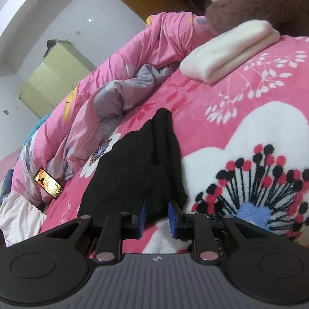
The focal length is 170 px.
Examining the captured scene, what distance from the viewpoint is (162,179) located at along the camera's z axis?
0.20 metres

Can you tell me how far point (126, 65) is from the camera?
0.64m

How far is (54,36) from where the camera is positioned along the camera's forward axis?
1960mm

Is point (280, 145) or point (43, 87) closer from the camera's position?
point (280, 145)

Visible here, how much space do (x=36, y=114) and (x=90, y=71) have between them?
1038 mm

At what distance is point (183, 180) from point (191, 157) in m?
0.03

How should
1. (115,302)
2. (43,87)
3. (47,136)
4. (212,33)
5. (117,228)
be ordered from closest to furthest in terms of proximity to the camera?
1. (115,302)
2. (117,228)
3. (212,33)
4. (47,136)
5. (43,87)

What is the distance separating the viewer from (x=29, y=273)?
0.04 meters

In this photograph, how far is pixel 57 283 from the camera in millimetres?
34

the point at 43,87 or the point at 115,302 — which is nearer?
the point at 115,302

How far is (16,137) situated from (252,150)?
232.2 cm

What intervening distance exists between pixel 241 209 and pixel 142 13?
241.0cm

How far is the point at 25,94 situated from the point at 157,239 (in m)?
2.77

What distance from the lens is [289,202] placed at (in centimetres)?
10.6

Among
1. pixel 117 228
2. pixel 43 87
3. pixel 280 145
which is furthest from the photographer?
pixel 43 87

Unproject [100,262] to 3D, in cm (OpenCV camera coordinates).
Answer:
(-1.8, 3.6, 5.0)

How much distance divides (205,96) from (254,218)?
244 mm

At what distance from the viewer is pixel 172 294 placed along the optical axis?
3.6 centimetres

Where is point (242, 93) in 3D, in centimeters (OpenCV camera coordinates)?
(12.3, -8.7, 21.9)

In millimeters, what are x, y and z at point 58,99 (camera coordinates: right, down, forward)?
(-1306, -757, 2076)

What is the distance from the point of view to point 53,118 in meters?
0.67

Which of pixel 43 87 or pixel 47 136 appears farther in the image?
pixel 43 87

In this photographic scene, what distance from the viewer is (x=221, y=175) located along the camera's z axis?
156 mm
